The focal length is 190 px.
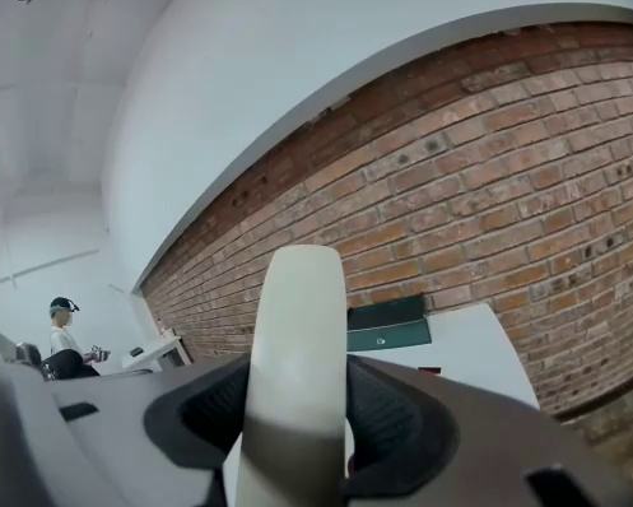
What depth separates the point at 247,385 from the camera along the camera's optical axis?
7.8 cm

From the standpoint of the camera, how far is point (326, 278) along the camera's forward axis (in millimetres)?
109

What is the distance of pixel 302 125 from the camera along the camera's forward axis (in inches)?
22.79

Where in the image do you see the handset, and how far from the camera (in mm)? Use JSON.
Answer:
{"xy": [296, 384], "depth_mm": 77}

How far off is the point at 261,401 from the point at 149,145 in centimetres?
138.5

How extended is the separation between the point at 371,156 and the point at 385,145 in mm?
49

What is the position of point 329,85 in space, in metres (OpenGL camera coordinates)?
(0.039, 0.417, -0.397)

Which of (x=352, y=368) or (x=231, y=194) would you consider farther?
(x=231, y=194)

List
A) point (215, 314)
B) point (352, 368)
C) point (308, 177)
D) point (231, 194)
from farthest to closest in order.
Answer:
point (215, 314)
point (231, 194)
point (308, 177)
point (352, 368)

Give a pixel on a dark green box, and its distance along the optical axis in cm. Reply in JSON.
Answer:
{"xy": [387, 325], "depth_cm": 46.0}

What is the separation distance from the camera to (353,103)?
1.627ft

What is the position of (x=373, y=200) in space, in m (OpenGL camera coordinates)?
(0.167, 0.154, -0.546)

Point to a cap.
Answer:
(61, 303)

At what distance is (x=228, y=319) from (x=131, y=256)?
1.292m

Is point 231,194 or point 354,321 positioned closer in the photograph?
point 354,321

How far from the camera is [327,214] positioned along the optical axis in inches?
24.29

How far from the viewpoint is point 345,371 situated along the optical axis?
8.5 centimetres

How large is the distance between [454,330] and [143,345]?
2757 millimetres

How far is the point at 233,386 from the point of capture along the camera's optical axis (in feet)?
0.220

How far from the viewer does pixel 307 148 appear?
59.3 cm
